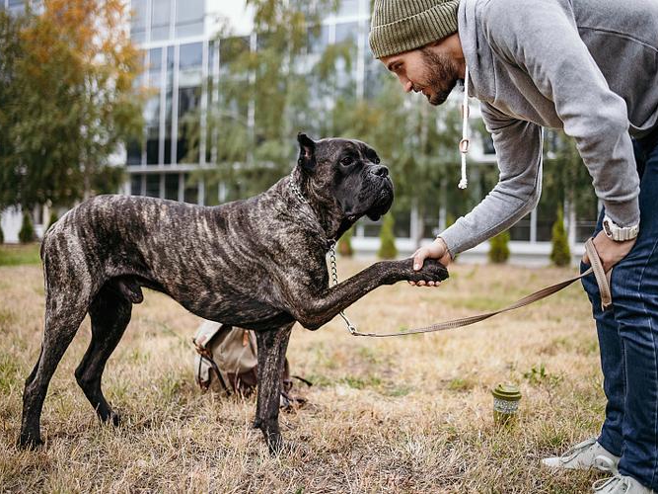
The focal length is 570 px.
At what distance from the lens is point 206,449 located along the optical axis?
2.90 meters

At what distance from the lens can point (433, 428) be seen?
3143 millimetres

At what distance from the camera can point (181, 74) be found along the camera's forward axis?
1815 centimetres

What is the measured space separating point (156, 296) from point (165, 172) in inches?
554

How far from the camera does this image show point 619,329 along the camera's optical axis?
2.09 m

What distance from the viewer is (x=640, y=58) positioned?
1.94 m

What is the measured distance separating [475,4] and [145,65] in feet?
32.7

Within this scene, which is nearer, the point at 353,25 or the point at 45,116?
the point at 45,116

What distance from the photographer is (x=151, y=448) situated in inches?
114

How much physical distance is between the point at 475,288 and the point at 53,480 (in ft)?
25.2

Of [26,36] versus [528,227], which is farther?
[528,227]

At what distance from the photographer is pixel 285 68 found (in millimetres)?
16535

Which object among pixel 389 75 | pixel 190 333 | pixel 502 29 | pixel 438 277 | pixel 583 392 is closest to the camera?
pixel 502 29

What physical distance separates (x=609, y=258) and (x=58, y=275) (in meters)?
2.51

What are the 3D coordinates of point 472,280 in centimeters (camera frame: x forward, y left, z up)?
(1039, -261, -60)

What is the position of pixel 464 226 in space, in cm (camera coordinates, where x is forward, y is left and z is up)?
(260, -62, 9)

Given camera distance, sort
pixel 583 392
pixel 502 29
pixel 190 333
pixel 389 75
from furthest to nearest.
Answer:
pixel 389 75 > pixel 190 333 > pixel 583 392 > pixel 502 29

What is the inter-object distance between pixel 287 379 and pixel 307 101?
13297mm

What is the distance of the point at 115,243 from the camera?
2.93m

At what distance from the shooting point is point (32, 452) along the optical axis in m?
2.74

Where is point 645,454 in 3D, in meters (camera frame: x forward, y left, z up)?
(2.04, -1.14, -0.75)

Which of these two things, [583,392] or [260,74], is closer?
[583,392]

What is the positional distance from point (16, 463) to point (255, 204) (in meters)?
1.61
